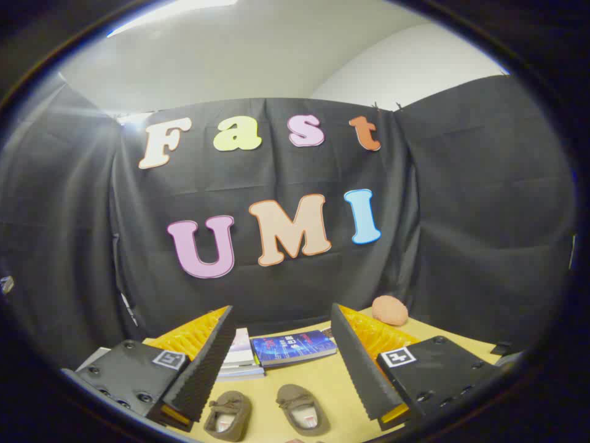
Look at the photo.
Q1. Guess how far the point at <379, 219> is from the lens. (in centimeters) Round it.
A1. approximately 104 centimeters

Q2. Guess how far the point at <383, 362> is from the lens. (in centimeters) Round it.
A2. approximately 6 centimeters

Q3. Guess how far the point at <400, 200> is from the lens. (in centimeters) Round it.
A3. approximately 103 centimeters

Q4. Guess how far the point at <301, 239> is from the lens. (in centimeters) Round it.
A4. approximately 93 centimeters

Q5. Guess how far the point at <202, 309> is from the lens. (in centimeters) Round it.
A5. approximately 80 centimeters

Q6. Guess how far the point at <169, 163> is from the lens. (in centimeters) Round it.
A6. approximately 83 centimeters

